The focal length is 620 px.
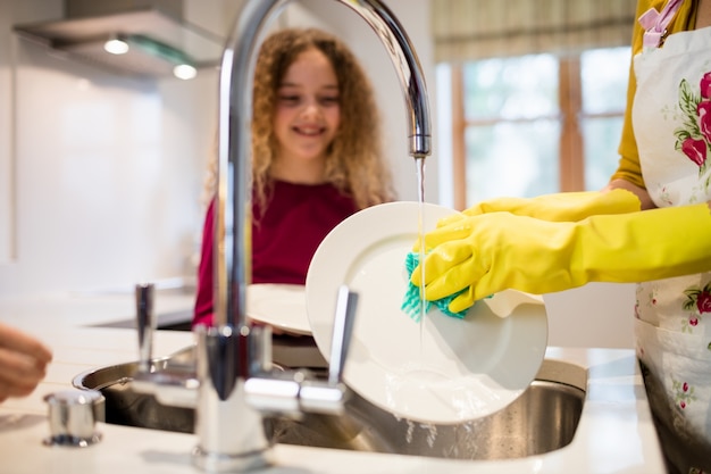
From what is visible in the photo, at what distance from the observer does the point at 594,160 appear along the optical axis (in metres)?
3.77

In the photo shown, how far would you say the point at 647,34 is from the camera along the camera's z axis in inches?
29.9

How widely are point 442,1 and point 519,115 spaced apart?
0.84m

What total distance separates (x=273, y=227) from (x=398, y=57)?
1031 mm

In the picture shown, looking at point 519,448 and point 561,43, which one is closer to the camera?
point 519,448

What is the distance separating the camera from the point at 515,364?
681 millimetres

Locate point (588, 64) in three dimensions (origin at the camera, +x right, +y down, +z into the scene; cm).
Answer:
(141, -104, 373)

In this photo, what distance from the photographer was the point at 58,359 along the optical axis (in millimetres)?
829

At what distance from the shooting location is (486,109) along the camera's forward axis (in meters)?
3.94

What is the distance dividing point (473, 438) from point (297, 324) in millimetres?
317

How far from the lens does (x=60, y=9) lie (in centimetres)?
203

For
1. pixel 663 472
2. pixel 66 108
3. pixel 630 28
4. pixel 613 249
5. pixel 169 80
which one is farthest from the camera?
pixel 630 28

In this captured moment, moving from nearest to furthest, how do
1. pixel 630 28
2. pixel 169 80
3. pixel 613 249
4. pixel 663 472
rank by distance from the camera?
pixel 663 472 < pixel 613 249 < pixel 169 80 < pixel 630 28

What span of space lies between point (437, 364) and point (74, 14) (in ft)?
6.19

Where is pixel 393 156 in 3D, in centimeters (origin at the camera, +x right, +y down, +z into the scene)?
(22, -46, 350)

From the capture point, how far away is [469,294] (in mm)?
679

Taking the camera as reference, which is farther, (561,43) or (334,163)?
(561,43)

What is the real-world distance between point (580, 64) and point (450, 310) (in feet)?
11.4

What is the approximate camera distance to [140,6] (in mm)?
1681

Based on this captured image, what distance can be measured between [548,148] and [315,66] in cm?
261

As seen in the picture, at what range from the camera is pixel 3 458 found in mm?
453

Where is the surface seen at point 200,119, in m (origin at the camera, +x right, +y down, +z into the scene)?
(-0.64, -0.48, 2.54)

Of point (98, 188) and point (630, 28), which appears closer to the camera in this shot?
point (98, 188)
